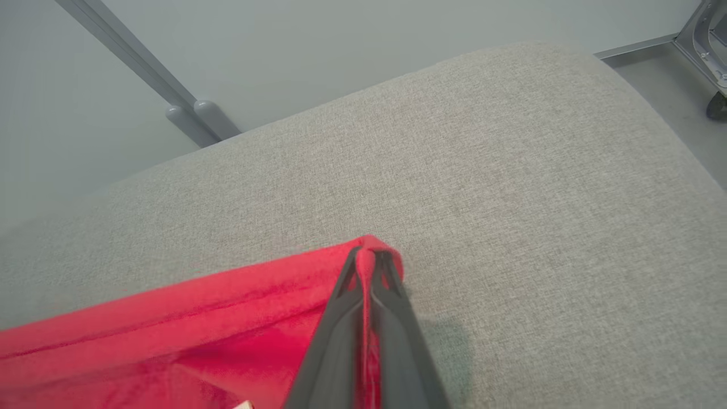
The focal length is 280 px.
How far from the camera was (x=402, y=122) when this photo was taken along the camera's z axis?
0.220m

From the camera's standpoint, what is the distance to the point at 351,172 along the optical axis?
20.8 centimetres

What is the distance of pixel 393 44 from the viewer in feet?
1.511

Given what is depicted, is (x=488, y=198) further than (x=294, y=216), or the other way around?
(x=294, y=216)

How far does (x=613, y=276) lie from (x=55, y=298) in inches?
15.94

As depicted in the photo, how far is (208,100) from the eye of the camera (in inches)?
19.54

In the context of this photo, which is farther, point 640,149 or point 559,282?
point 640,149

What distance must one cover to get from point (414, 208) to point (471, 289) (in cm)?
6.1

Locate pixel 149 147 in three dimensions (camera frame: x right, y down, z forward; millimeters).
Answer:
(-456, -171, 582)

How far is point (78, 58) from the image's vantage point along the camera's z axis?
398 millimetres

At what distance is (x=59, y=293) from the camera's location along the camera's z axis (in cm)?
22.6

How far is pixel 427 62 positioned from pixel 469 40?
77mm

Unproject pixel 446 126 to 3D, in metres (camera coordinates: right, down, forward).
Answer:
(0.062, -0.077, 0.209)

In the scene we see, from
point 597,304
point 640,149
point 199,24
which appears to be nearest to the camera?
point 597,304

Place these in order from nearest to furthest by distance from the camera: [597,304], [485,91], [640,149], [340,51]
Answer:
[597,304]
[640,149]
[485,91]
[340,51]

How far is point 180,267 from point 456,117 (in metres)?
0.235

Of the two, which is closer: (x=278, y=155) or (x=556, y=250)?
(x=556, y=250)

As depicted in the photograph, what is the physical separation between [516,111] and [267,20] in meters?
0.384

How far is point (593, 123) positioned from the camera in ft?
0.613

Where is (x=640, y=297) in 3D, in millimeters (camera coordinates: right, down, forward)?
(145, 36, 140)

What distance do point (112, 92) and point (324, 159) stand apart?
50.0cm

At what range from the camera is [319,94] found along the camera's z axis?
0.526 metres

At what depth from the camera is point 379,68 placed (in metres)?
0.497
